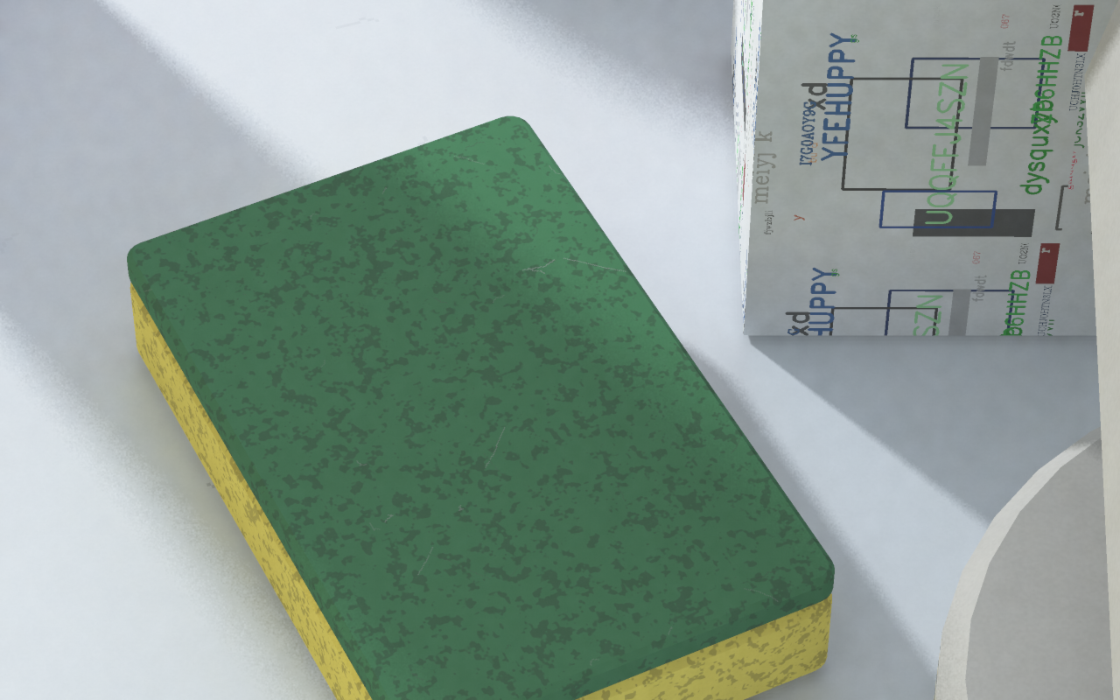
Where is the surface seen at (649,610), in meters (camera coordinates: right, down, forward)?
(0.014, 0.040, 0.601)

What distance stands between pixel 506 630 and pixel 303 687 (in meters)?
0.04

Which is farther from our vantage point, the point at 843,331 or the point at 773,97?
the point at 843,331

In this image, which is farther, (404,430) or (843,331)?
(843,331)

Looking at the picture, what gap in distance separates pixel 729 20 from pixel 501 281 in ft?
0.33

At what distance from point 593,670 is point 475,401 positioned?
0.185ft

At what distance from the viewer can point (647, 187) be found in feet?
2.28

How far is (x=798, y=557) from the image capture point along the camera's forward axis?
23.94 inches

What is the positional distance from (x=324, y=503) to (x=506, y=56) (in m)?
0.13

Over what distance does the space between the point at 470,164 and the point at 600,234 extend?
27mm

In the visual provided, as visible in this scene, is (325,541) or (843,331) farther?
(843,331)

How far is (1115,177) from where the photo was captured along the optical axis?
0.54m

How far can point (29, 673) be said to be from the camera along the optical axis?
62.4cm

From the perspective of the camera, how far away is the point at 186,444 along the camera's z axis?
655 mm

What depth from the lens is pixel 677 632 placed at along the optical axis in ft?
1.96

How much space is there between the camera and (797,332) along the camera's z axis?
0.67 m

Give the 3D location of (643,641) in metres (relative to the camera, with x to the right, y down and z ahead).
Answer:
(0.013, 0.044, 0.597)

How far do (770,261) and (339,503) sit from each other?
9.0 cm

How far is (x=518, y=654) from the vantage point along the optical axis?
0.60 metres

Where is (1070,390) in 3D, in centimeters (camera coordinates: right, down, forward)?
(8.6, 0.7, 66.4)

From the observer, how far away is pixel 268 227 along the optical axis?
2.146 feet
